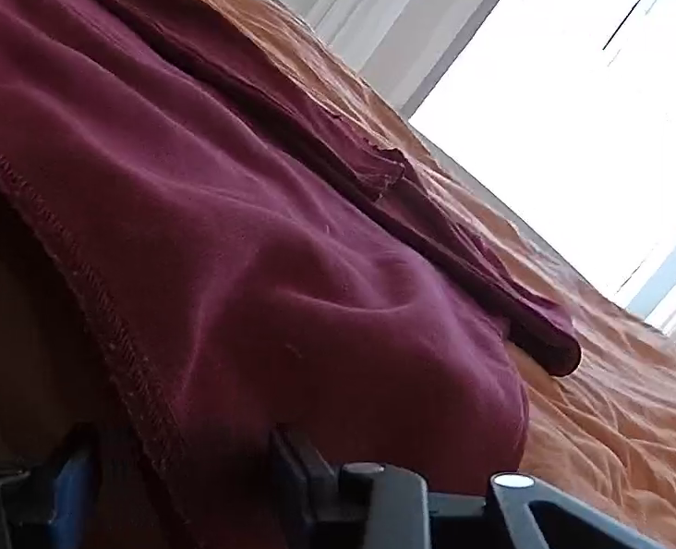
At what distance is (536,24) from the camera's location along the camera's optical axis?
3452mm

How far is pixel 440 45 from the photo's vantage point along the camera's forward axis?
294.1 cm

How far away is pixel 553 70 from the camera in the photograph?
136.47 inches

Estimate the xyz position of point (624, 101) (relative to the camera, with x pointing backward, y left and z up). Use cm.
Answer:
(-343.9, -160.6, 91.5)

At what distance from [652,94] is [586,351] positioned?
3.303 m

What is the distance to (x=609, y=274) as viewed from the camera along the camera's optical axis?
357.6 cm

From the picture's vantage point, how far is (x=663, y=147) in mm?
3430

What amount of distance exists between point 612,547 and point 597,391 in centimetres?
47.3

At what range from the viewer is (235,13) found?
814 millimetres

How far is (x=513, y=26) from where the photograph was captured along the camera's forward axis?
3.455m

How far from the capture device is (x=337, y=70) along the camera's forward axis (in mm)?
911

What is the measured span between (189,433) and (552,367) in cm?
36.0

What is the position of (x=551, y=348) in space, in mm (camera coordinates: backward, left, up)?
(-435, -142, -48)

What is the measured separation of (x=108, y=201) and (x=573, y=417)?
13.56 inches

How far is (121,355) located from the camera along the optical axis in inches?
4.67

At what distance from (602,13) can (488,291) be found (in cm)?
358.2

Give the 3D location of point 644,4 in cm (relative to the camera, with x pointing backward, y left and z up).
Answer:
(-334.0, -177.7, 145.2)

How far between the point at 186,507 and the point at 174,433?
0.57 inches
